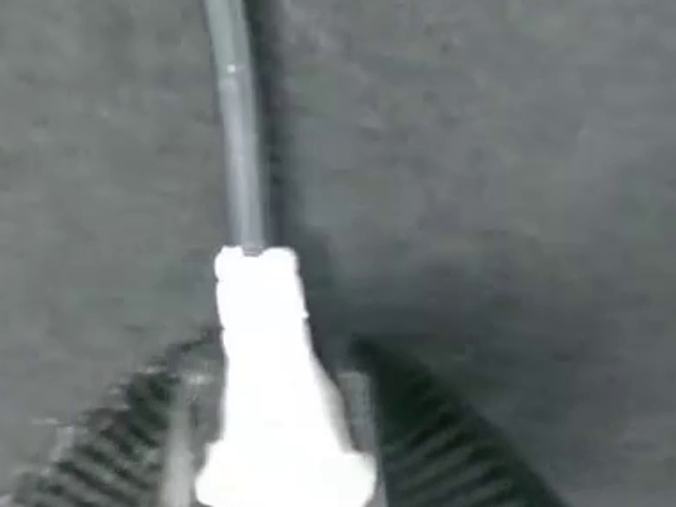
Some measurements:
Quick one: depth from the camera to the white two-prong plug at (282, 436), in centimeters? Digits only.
11.1
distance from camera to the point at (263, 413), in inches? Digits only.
4.3
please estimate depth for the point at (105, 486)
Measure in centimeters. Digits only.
9.4
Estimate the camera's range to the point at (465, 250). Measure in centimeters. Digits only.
11.1
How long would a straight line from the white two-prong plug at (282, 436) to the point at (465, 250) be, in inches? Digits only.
1.4
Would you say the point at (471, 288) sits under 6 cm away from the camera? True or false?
false
